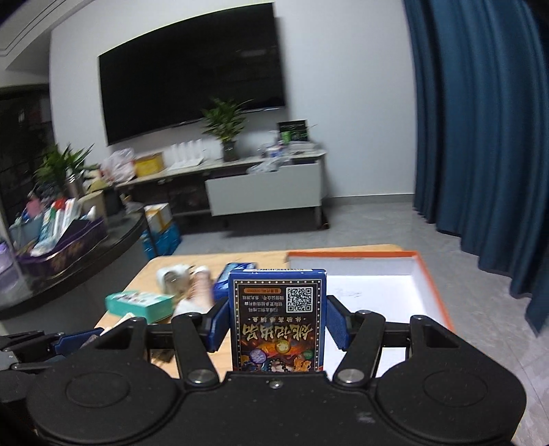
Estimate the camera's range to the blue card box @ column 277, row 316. ~11.6 centimeters
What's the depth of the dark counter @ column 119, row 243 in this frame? ~53.1 centimeters
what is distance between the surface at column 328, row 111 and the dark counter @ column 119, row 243 ~141.7 centimeters
